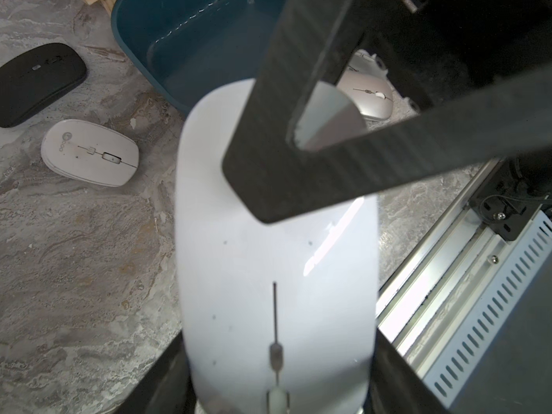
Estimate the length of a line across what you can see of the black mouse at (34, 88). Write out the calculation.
Real size ≈ 6.0 cm
Endpoints: (14, 57), (46, 106)
Size in the image = √((46 - 14)² + (106 - 57)²) = 59 px
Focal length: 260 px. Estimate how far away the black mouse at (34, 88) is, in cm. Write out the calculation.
Distance = focal length · real size / size in the image = 260 · 6.0 / 59 = 26.4 cm
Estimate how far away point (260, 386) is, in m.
0.066
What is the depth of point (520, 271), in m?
0.324
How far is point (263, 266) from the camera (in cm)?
6.5
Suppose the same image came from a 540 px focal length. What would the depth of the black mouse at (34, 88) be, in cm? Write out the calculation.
Distance = focal length · real size / size in the image = 540 · 6.0 / 59 = 54.9 cm
